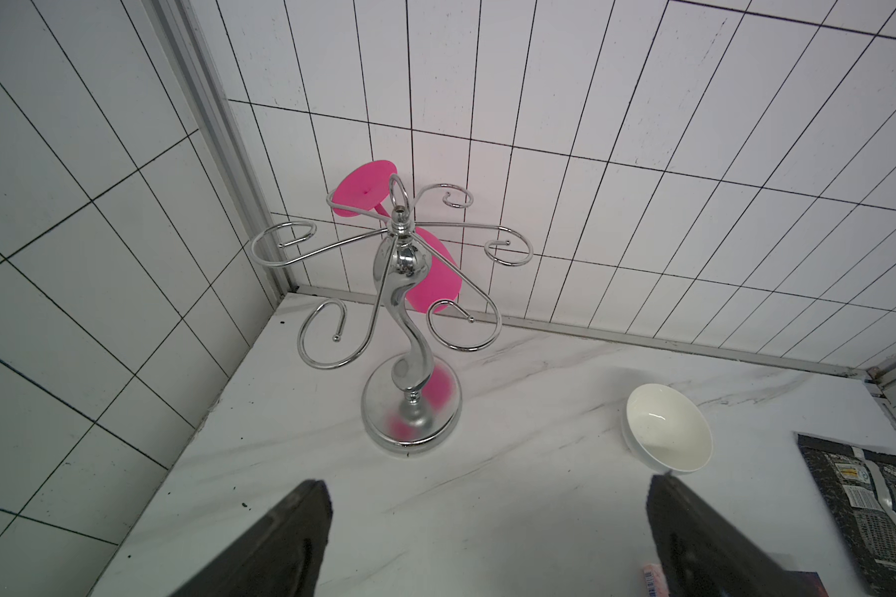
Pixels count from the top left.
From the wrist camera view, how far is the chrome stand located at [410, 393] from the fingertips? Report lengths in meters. 0.401 meters
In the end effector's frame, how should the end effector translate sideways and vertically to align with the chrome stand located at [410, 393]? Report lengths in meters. left by 0.092 meters, down by 0.240 meters
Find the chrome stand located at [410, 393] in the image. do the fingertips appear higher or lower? lower
